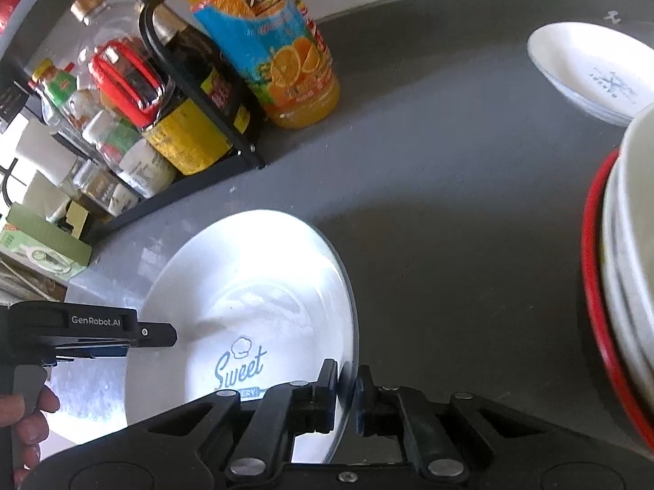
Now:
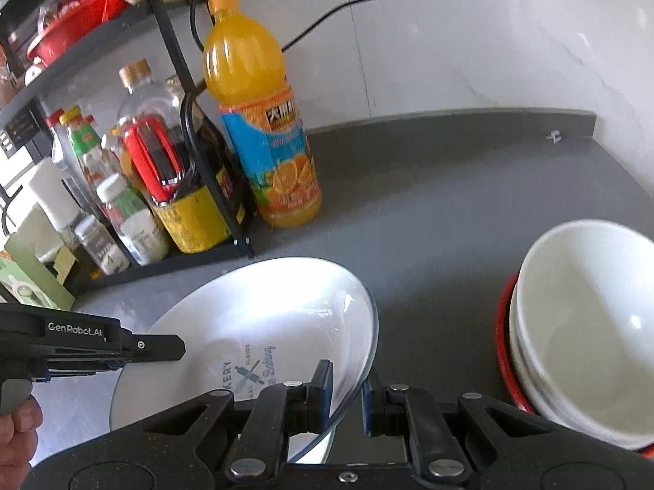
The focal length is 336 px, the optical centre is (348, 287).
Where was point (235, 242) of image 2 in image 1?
[239, 153]
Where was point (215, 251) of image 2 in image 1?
[219, 166]
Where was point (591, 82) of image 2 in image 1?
out of view
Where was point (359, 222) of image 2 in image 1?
[387, 110]
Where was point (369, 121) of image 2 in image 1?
[389, 0]
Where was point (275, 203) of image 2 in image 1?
[279, 99]
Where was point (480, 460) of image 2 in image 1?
on the gripper
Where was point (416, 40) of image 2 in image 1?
out of view
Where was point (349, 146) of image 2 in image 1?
[369, 30]
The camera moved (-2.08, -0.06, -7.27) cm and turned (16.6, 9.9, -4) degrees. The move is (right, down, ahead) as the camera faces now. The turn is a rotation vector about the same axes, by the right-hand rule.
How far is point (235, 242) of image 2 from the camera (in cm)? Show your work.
Same point in image 1: (239, 153)
Lens distortion: too large to triangulate
Estimated depth ~ 37.7 cm
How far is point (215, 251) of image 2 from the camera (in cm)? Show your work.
Same point in image 1: (219, 166)
Lens distortion: too large to triangulate
Estimated depth ~ 38.3 cm
